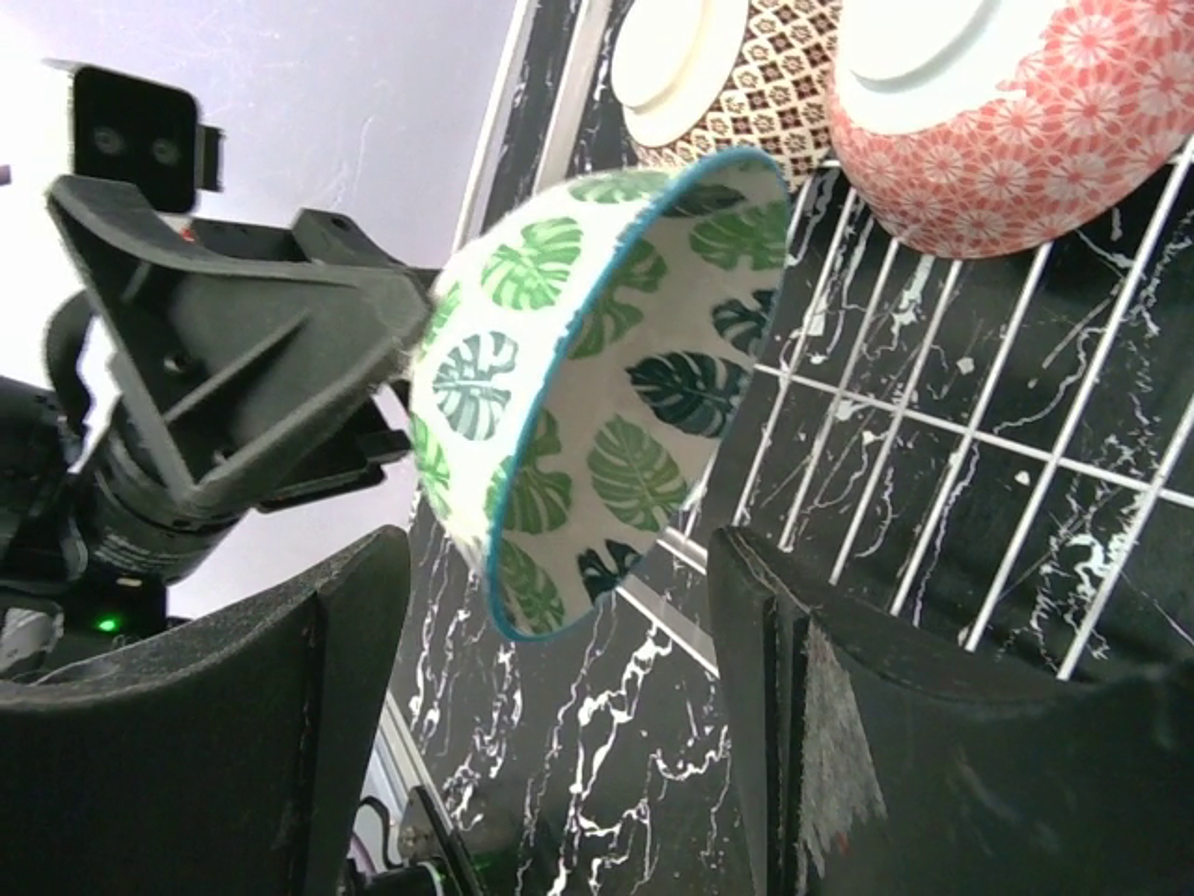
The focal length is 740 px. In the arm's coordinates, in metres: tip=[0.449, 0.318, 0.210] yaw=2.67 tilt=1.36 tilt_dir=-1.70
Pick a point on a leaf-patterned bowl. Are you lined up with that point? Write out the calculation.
Leaf-patterned bowl: at (583, 372)
Spot straight below the gripper: (558, 537)
Offset right in the picture: about -0.037 m (measured in the arm's xy plane; from this camera angle, the point appears right of the landing spot)
Offset up in the picture: about 0.057 m
Picture right, in the arm's axes = (cos(yaw), sin(yaw)) = (cos(2.67), sin(2.67)) = (-0.891, 0.454)
Picture up, in the arm's axes = (-sin(yaw), cos(yaw)) = (-0.454, -0.891)
Move = offset right * picture right + offset up * picture up = -0.037 * (-0.891, 0.454) + 0.057 * (-0.454, -0.891) = (0.007, -0.068) m
Goal = tip + move = (0.449, 0.318) + (0.007, -0.068) = (0.456, 0.250) m
Distance to move = sqrt(0.007^2 + (-0.068)^2) = 0.068 m
Lined up (within 0.02 m)? 0.068 >= 0.02, so no
